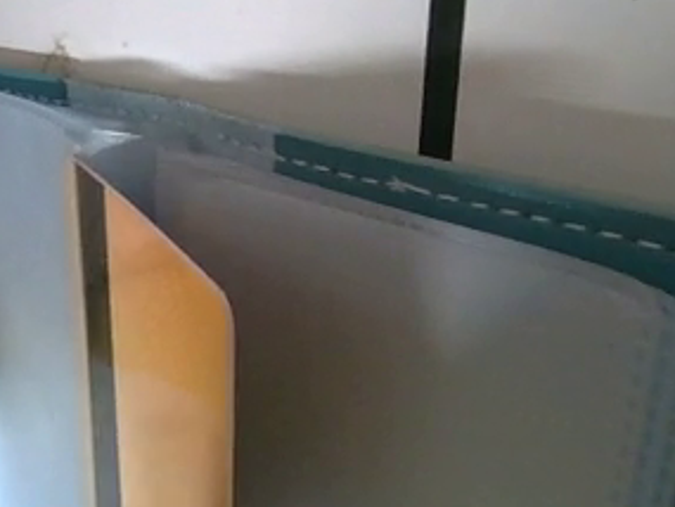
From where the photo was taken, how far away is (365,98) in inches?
4.01

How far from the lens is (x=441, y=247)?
0.094m

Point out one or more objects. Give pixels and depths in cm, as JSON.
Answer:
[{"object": "tan credit card", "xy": [159, 377], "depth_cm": 11.2}]

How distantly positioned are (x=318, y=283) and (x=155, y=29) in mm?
41

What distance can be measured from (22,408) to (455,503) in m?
0.079

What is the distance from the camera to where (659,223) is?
84 mm

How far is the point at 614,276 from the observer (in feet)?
0.279

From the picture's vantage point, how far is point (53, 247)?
131mm

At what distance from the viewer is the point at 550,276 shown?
0.088 metres

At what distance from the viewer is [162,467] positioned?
0.375 ft

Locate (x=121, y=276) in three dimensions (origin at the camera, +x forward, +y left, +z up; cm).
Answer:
(11.7, 2.7, -0.3)

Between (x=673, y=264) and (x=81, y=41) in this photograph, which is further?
(x=81, y=41)

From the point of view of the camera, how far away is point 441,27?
9.5cm

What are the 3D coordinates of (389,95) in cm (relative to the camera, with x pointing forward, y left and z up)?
(10.0, -0.5, 1.6)

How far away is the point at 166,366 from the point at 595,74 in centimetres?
5.7

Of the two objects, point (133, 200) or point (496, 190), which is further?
point (133, 200)

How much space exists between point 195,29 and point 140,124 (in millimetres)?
14

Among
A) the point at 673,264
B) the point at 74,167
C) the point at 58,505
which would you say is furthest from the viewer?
the point at 58,505
